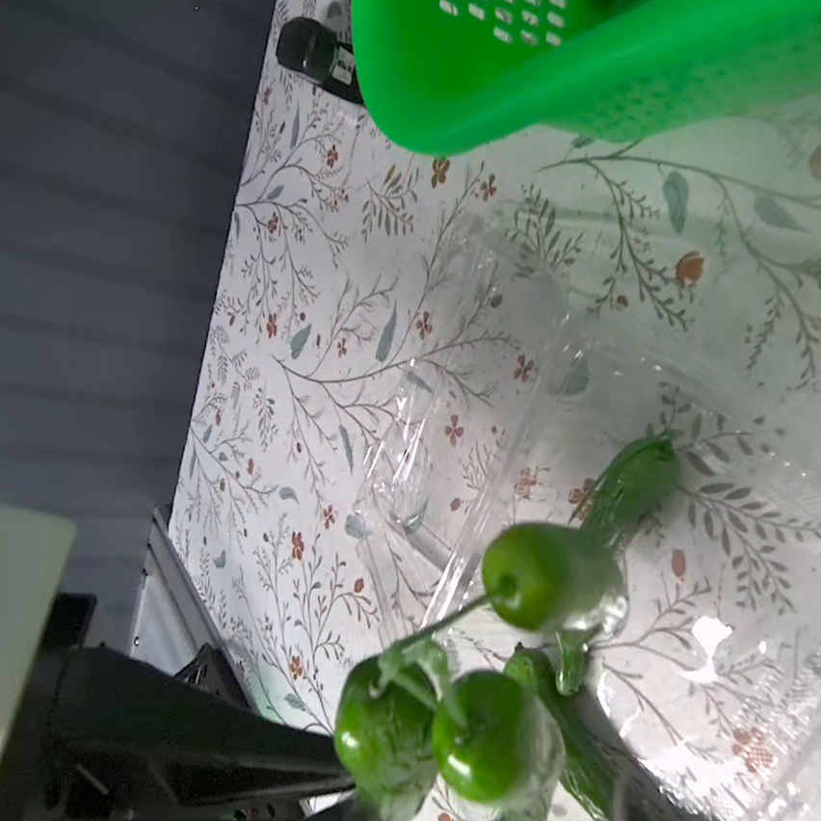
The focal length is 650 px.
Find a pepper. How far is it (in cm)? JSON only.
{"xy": [599, 758], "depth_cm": 25.2}
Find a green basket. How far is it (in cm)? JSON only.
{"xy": [489, 47], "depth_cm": 25.0}
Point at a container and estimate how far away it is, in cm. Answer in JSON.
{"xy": [785, 569], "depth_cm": 21.2}
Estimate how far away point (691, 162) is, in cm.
24.4
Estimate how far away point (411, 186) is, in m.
0.375
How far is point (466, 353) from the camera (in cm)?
33.2
